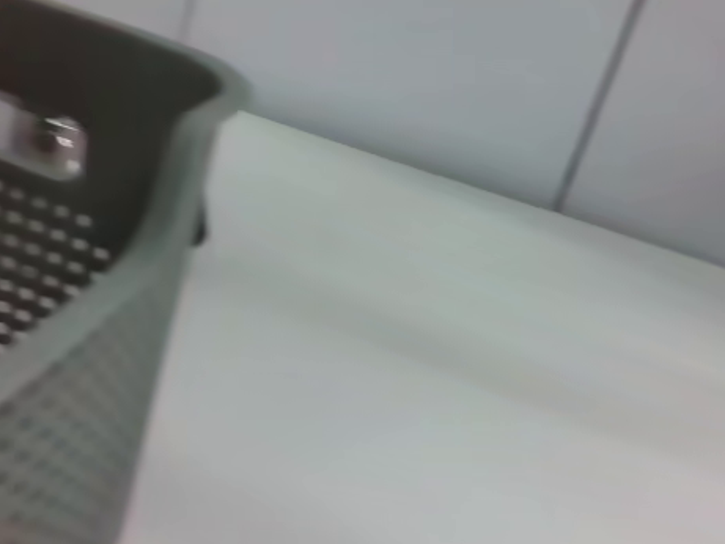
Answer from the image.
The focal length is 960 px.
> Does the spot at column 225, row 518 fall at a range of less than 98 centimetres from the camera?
Yes.
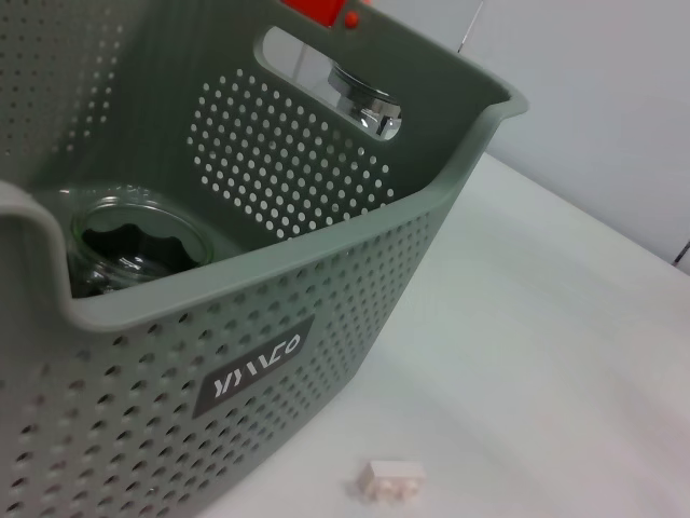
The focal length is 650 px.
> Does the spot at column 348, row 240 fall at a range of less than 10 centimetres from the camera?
No.
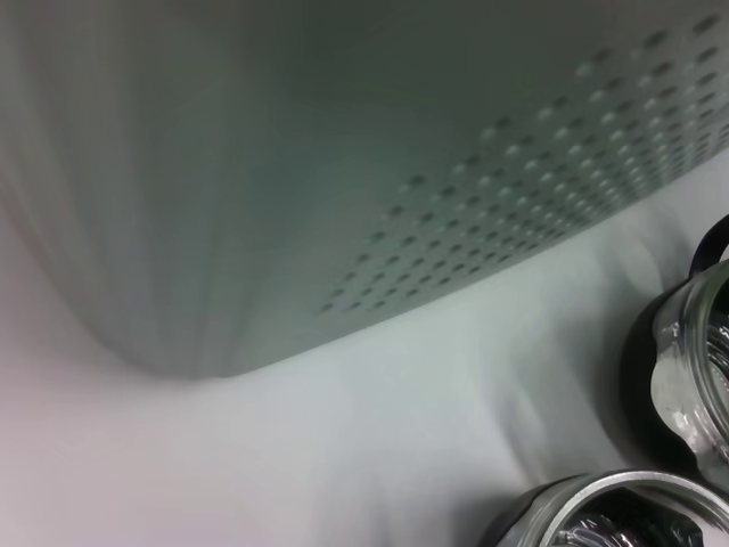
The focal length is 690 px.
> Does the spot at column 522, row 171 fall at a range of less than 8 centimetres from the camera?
No.
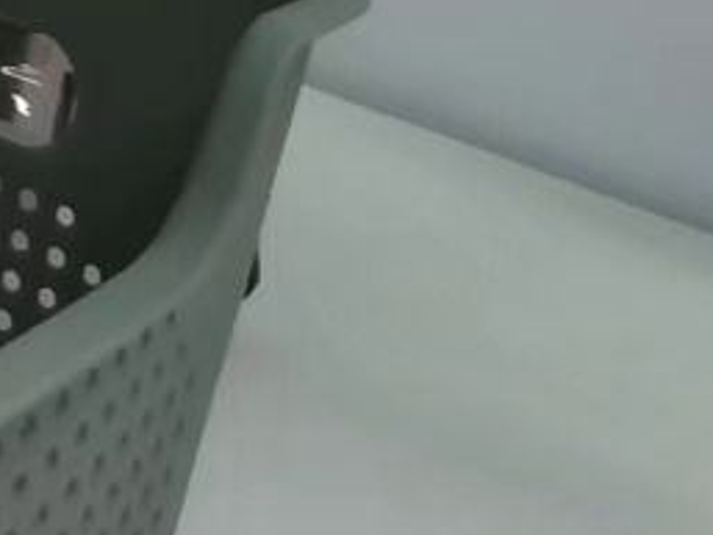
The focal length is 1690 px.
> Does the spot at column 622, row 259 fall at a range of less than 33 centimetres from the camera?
No.
